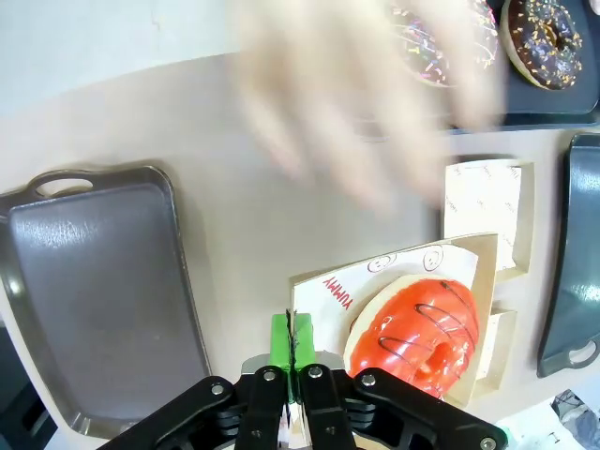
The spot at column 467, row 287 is 18 cm above the work surface.
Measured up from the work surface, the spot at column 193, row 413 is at 28 cm.
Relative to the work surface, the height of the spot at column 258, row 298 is 0 cm.
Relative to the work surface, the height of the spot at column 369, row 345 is 21 cm.
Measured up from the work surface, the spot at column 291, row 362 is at 24 cm.
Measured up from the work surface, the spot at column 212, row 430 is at 27 cm.
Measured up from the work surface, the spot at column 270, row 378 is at 26 cm.
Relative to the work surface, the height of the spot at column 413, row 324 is 21 cm.
